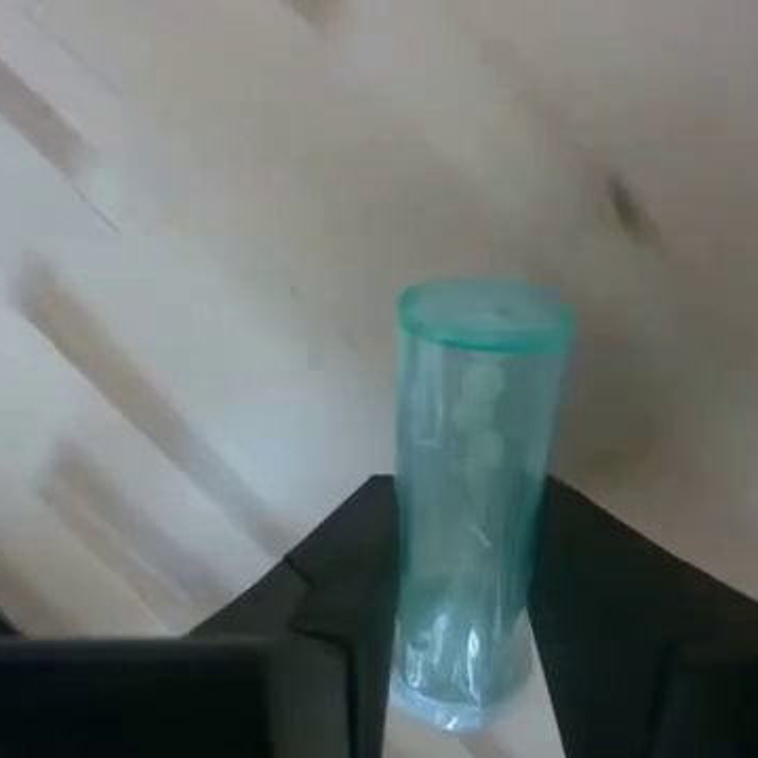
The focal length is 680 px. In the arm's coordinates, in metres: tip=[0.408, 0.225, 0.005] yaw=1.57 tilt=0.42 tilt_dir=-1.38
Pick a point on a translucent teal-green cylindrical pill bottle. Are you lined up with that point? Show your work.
Translucent teal-green cylindrical pill bottle: pixel (472, 504)
Going straight down, the gripper lands at: (460, 499)
Gap right in the image: about 0.005 m
Gap up in the image: about 0.008 m
Image right, in the arm's axes = (cos(yaw), sin(yaw)) = (cos(1.57), sin(1.57)) = (0.001, 1.000)
Image up, in the arm's axes = (-sin(yaw), cos(yaw)) = (-1.000, 0.001)
Move = gap right * image right + gap up * image up = 0.005 * (0.001, 1.000) + 0.008 * (-1.000, 0.001) = (-0.008, 0.005) m
Goal = tip + move = (0.408, 0.225) + (-0.008, 0.005) = (0.400, 0.230) m
Length of the move = sqrt((-0.008)^2 + 0.005^2) = 0.009 m
Lined up (within 0.02 m)? 0.009 < 0.02, so yes
